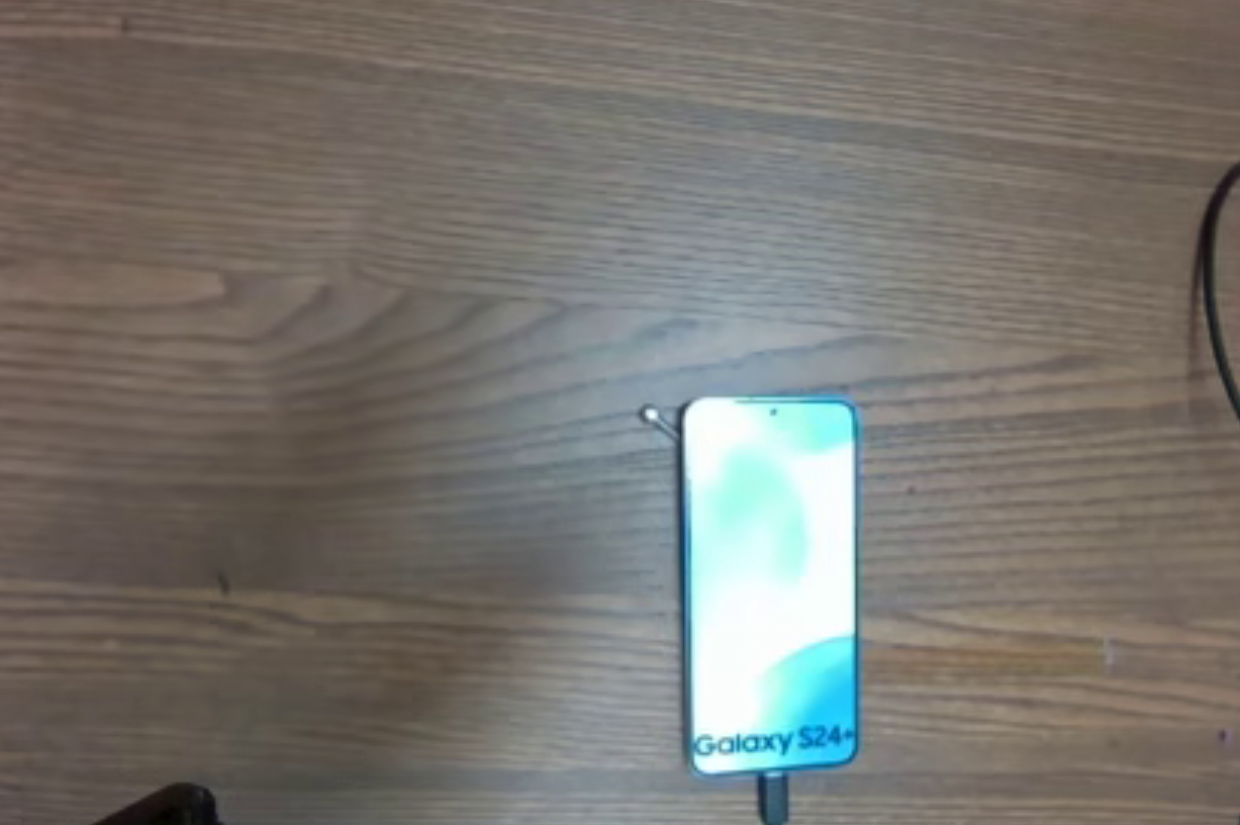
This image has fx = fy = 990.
Estimate how far from the lens the phone near (x=771, y=489) is. Give it in cm. Answer: 41.3
Determine the physical width of the phone near (x=771, y=489). Give it in cm. Answer: 7.3
Length of the phone near (x=771, y=489), in cm? Answer: 15.7
